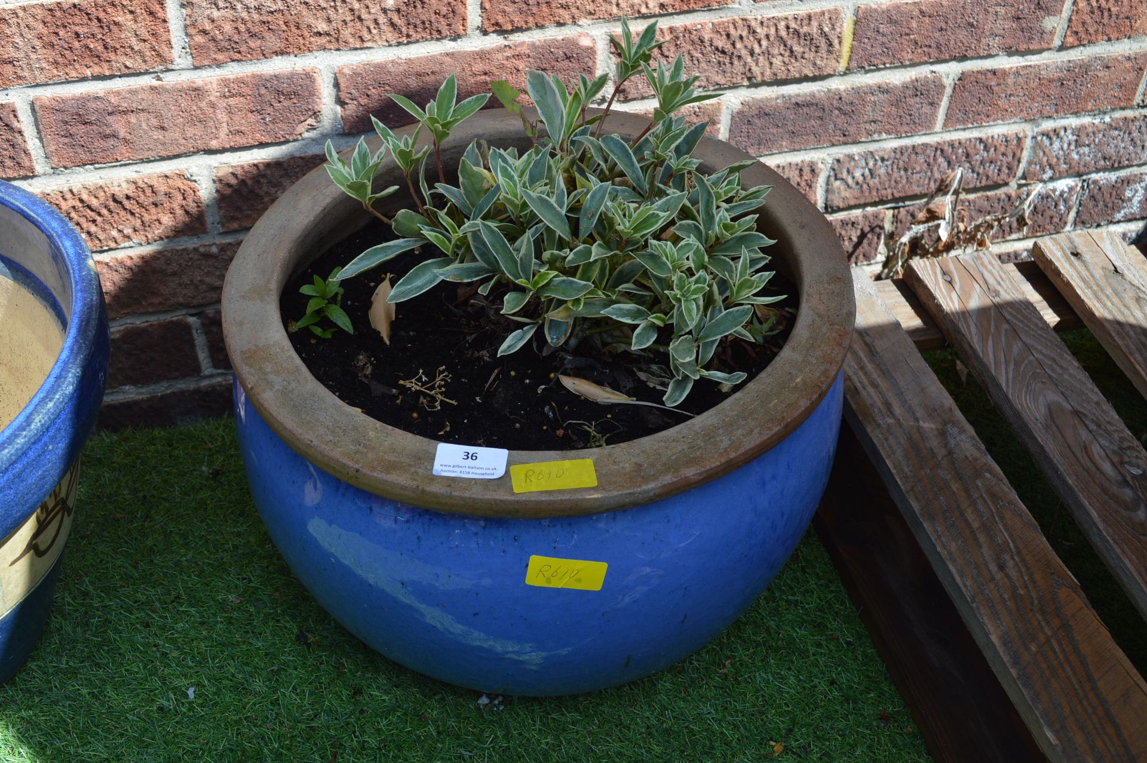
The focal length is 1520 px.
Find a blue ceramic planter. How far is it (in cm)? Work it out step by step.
Pixel: (553, 542)
Endpoints: (245, 463), (824, 482)
Span in the image = sqrt((824 - 245)**2 + (482 - 463)**2) = 579 px
Real span ~ 37.2 cm
Depth = focal length * real span / span in the image = 1520 * 37.2 / 579 = 97.7 cm
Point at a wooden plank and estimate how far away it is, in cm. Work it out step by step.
Pixel: (914, 619)
Endpoints: (841, 429), (994, 762)
Span in the image = sqrt((994 - 841)**2 + (762 - 429)**2) = 366 px
Real span ~ 27.7 cm
Depth = focal length * real span / span in the image = 1520 * 27.7 / 366 = 115.0 cm
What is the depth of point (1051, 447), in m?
1.158
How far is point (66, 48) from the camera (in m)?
1.090
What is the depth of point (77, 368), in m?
0.965
